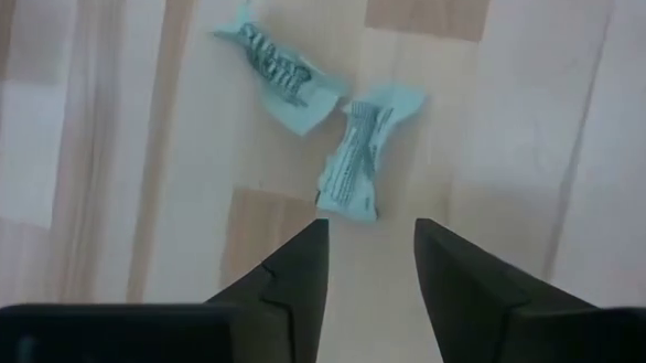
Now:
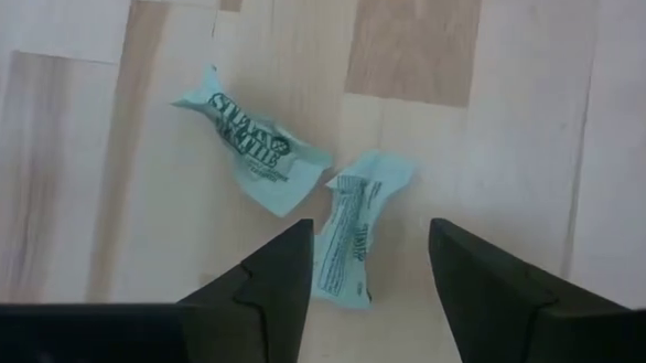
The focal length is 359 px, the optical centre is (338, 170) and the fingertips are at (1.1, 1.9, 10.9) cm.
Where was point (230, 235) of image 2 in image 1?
[258, 152]
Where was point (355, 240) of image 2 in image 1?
[365, 159]
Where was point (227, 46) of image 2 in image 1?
out of view
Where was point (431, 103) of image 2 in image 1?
[445, 37]
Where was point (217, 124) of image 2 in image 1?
[248, 52]
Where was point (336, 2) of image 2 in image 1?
out of view
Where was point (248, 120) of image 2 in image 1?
[274, 49]
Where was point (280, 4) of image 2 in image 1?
out of view
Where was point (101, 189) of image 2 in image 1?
[152, 112]
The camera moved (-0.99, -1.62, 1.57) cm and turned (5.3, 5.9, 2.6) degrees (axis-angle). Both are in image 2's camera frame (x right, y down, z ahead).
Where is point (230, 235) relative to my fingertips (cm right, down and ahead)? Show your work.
Match in image 1: (258, 152)
Lens distortion: small
With the camera's turn undone = (258, 152) rotated by (-5.3, -5.9, -2.6) degrees = (218, 190)
Disparity in y = 190 - 235 = -45 px
Pixels from centre = 190 - 170 = 20 px
Depth = (focal length * move down - pixels from centre * move ahead) / disparity = (359 * (-1.62) - 20 * 1.57) / (-45) = (-581.58 - 31.4) / (-45) = -612.98 / (-45) = 13.6 cm
Right of the camera = (x - centre x) * depth / focal length = (230 - 338) * 13.6 / 359 = -4.1 cm
Down from the camera = (y - centre y) * depth / focal length = (235 - 170) * 13.6 / 359 = 2.5 cm
From the fingertips = (right, down, depth) - fingertips = (-4.1, 2.5, 13.6) - (1.1, 1.9, 10.9) = (-5.2, 0.6, 2.7) cm
Between the fingers? no
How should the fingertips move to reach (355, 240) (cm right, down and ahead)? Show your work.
Match in image 1: (365, 159)
Lens distortion: small
With the camera's turn undone = (365, 159) rotated by (-5.3, -5.9, -2.6) degrees = (328, 192)
Disparity in y = 192 - 240 = -48 px
Pixels from centre = 192 - 170 = 22 px
Depth = (focal length * move down - pixels from centre * move ahead) / disparity = (359 * (-1.62) - 22 * 1.57) / (-48) = (-581.58 - 34.54) / (-48) = -616.12 / (-48) = 12.8 cm
Right of the camera = (x - centre x) * depth / focal length = (355 - 338) * 12.8 / 359 = 0.6 cm
Down from the camera = (y - centre y) * depth / focal length = (240 - 170) * 12.8 / 359 = 2.5 cm
From the fingertips = (right, down, depth) - fingertips = (0.6, 2.5, 12.8) - (1.1, 1.9, 10.9) = (-0.5, 0.6, 1.9) cm
Between the fingers? no
